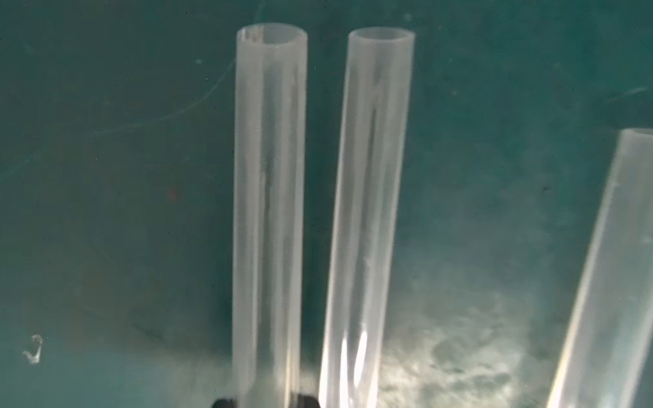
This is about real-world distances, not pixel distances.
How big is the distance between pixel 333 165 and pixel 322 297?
0.108 ft

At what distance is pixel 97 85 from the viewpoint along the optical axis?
0.337 ft

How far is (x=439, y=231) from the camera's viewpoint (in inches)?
4.52

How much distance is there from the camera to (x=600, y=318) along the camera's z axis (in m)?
0.121

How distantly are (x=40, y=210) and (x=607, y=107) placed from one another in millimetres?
145

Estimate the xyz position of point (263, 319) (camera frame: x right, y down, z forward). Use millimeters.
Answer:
(-17, 28, 114)

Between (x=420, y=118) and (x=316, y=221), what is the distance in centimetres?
3.5

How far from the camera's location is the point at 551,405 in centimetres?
12.4

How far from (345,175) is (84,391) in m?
0.092

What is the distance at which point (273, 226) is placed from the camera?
0.362ft

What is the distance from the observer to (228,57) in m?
0.104

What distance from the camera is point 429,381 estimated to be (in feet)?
0.396

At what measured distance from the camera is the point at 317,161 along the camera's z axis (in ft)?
0.360

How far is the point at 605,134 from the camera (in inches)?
4.49

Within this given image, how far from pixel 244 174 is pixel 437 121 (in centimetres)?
4.9

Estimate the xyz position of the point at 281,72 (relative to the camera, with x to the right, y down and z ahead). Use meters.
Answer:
(-0.012, -0.030, 0.105)

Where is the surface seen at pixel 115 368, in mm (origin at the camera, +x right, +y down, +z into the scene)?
(-59, 43, 114)

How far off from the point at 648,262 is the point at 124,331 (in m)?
0.135
